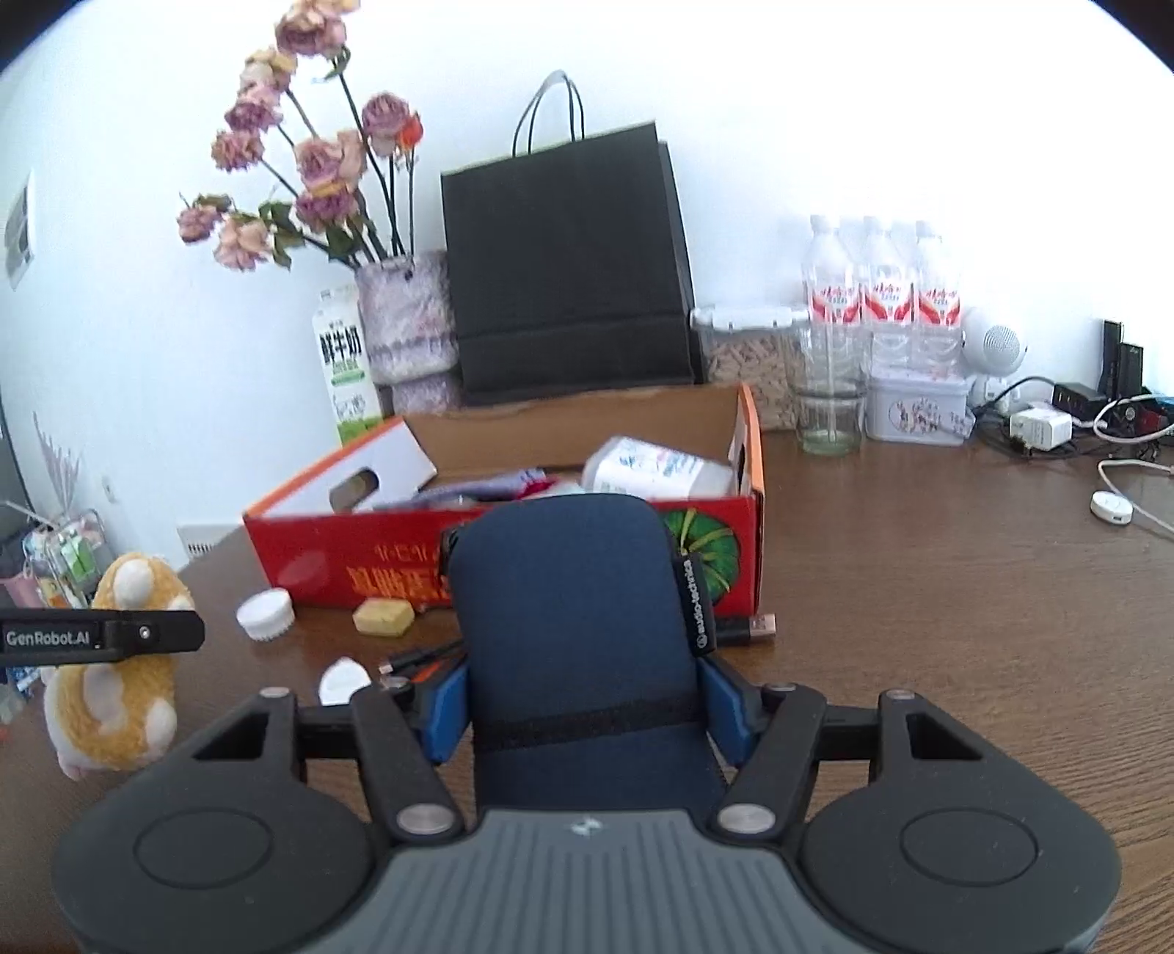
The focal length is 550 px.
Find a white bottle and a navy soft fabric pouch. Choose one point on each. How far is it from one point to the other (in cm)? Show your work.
White bottle: at (886, 279), depth ≈ 47.6 cm
Navy soft fabric pouch: at (585, 693), depth ≈ 11.2 cm
Offset in the image plane ≈ 43.8 cm
Depth offset = 47.6 − 11.2 = 36.4 cm
Straight-line distance = √(offset in the image plane² + depth offset²) = √(43.8² + 36.4²) = 57.0 cm
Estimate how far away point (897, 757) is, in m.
0.066
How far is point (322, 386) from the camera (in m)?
0.783
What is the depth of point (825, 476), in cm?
41.6
